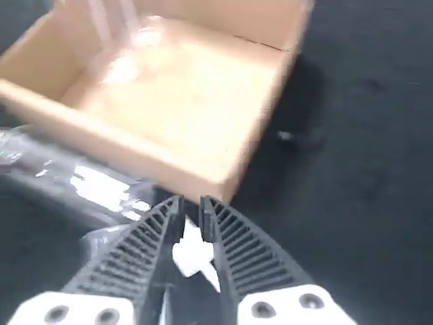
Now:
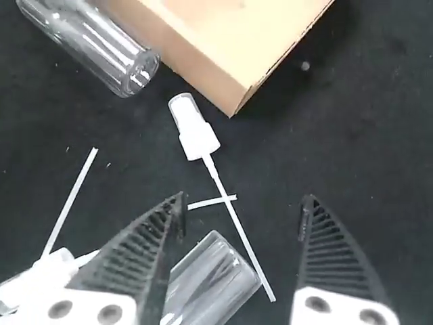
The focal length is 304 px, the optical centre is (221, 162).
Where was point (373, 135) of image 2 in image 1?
[387, 183]
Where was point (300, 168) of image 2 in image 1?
[321, 245]
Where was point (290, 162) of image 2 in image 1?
[307, 242]
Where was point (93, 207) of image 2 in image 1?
out of view
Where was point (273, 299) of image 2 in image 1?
out of view
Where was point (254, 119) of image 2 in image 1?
[251, 206]
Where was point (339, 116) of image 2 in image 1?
[342, 173]
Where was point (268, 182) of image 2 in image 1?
hidden
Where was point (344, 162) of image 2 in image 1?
[368, 223]
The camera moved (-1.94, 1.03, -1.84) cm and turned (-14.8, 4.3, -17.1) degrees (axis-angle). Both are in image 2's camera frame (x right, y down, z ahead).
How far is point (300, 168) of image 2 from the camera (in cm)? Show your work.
In image 1: (321, 245)
Lens distortion: small
Without the rotation = (321, 245) rotated by (14.8, -4.3, 17.1) degrees = (277, 185)
Shift in x = 277 - 300 = -23 px
Pixels from centre = 277 - 221 = 56 px
Depth = (focal length × move right - pixels from centre × move ahead) / shift = (304 × (-1.94) - 56 × (-1.84)) / (-23) = (-589.76 - (-103.04)) / (-23) = -486.72 / (-23) = 21.2 cm
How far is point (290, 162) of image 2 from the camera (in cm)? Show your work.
In image 1: (307, 242)
Lens distortion: small
Without the rotation = (307, 242) rotated by (14.8, -4.3, 17.1) degrees = (266, 179)
Shift in x = 266 - 290 = -24 px
Pixels from centre = 266 - 221 = 45 px
Depth = (focal length × move right - pixels from centre × move ahead) / shift = (304 × (-1.94) - 45 × (-1.84)) / (-24) = (-589.76 - (-82.8)) / (-24) = -506.96 / (-24) = 21.1 cm
